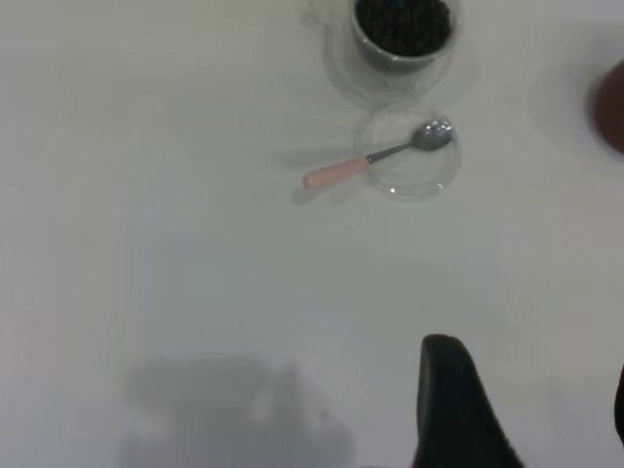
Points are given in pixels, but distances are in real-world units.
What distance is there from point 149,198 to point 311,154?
135 mm

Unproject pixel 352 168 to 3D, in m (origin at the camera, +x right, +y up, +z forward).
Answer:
(0.026, 0.057, 0.461)

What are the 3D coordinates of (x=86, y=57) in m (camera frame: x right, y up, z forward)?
(-0.190, 0.151, 0.493)

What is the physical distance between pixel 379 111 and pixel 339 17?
95mm

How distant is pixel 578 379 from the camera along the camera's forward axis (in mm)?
481

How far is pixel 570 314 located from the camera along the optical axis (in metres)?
0.49

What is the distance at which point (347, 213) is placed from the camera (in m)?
0.49

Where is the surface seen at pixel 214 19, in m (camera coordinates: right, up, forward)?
(-0.090, 0.191, 0.516)

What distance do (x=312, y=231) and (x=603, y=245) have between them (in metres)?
0.25

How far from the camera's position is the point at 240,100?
501 mm

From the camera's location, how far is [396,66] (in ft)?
1.51

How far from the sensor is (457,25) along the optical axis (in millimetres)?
465

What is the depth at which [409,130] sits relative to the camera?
20.09 inches

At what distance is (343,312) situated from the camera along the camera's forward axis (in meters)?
0.47

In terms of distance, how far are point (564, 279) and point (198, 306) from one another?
299 mm

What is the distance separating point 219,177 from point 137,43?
5.32 inches

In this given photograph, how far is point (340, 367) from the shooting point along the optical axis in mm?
461

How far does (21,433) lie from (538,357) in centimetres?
39.2
